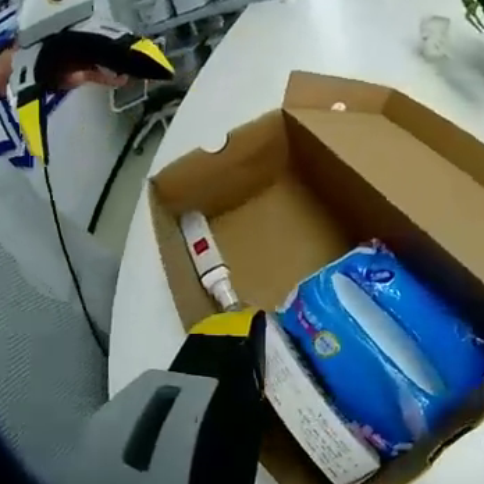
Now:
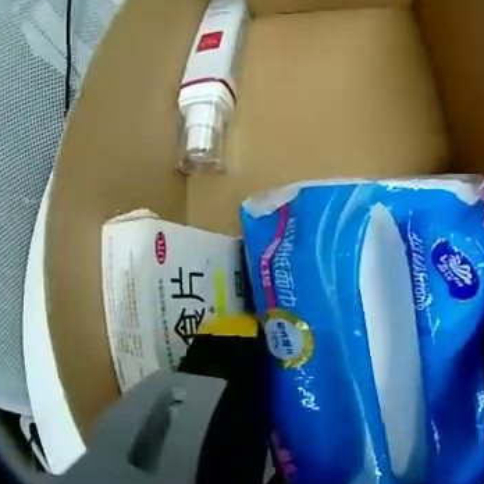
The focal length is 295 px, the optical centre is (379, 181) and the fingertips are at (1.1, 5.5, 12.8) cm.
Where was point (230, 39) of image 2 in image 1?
[211, 240]
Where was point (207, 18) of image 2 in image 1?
[188, 232]
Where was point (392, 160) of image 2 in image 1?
[326, 255]
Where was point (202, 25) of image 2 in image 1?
[187, 238]
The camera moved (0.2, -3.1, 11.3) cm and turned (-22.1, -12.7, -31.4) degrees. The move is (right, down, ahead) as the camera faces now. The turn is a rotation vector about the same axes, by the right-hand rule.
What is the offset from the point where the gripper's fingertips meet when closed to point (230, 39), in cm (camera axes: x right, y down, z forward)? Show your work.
Same point in image 1: (211, 240)
Lens distortion: too large to triangulate
Depth by eye ≈ 13.5 cm
Right of the camera ≈ -8.3 cm
Down from the camera ≈ -7.9 cm
Offset = (right, down, depth) − fingertips = (-8.3, -7.9, 13.5) − (1.1, 5.5, 12.8) = (-9.4, -13.4, 0.7) cm
If I closed now, would that point be between the fingertips? no
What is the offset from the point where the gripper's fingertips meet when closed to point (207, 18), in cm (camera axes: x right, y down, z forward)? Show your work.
Same point in image 1: (188, 232)
Lens distortion: large, but it mostly cancels out here
Corrected for the turn = (188, 232) rotated by (22.1, 12.7, 31.4) degrees = (290, 36)
Disparity in x = 290 − 207 = 83 px
Pixels from centre = 290 − 379 = -89 px
Depth = (focal length × move right − pixels from centre × move ahead) ÷ disparity = (295 × 0.2 − (-89) × 11.3) ÷ 83 = (59 − (-1005.7)) ÷ 83 = 1064.7 ÷ 83 = 12.8 cm
Right of the camera ≈ -9.7 cm
Down from the camera ≈ -9.2 cm
Offset = (right, down, depth) − fingertips = (-9.7, -9.2, 12.8) − (1.1, 5.5, 12.8) = (-10.8, -14.7, 0.0) cm
If I closed now, would that point be between the fingertips? no
